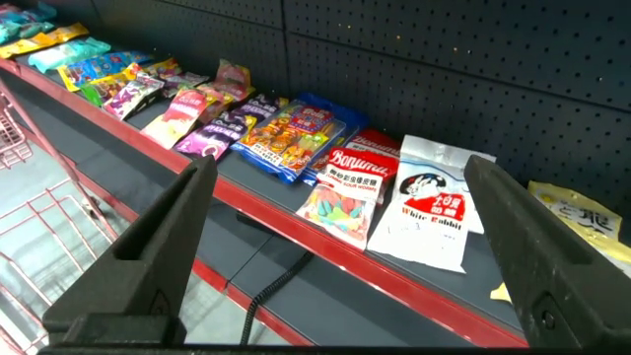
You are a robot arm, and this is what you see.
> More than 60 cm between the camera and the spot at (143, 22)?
Yep
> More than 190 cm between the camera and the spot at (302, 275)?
Nope
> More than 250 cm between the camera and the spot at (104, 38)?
Nope
